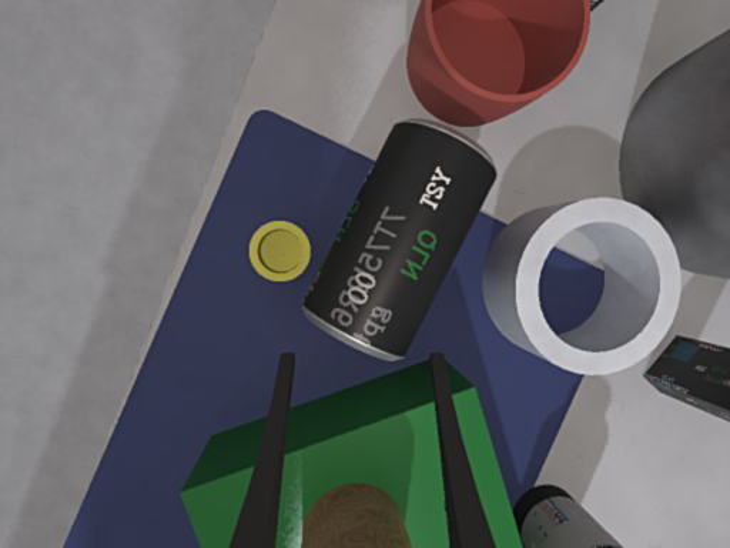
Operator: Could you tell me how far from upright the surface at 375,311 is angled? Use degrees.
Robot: 89
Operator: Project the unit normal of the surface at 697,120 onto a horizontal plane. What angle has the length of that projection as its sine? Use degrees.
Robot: 88
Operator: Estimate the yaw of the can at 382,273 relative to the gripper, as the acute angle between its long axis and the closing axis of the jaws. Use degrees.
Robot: 63
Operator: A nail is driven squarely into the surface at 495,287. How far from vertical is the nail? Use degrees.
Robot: 90
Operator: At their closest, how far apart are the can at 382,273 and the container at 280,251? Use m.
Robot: 0.01
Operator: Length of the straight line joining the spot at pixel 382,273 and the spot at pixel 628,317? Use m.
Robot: 0.17
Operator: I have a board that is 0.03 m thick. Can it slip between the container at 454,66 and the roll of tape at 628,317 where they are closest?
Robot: yes
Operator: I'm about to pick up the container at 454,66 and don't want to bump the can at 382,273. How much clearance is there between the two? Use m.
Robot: 0.02
